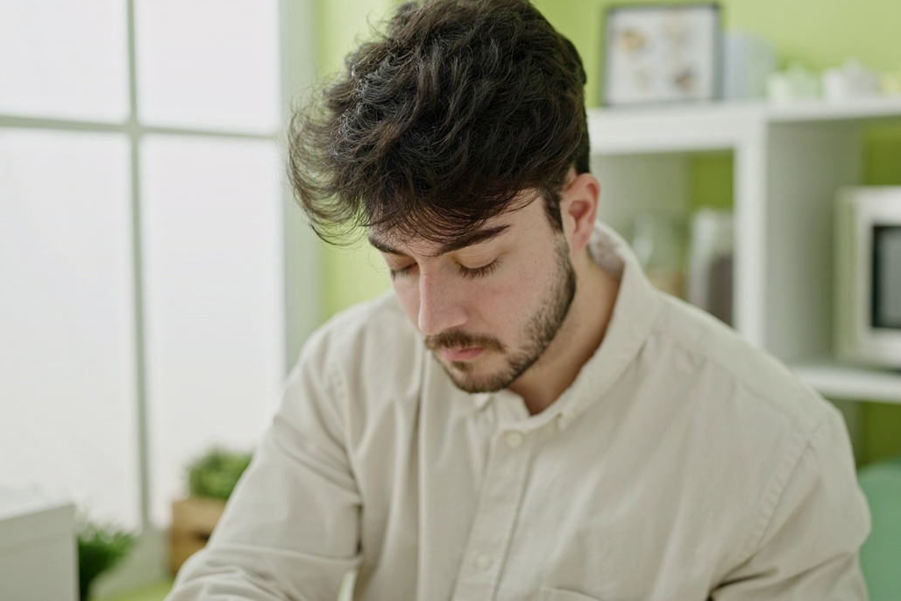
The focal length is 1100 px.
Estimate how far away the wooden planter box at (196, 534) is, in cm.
212.3
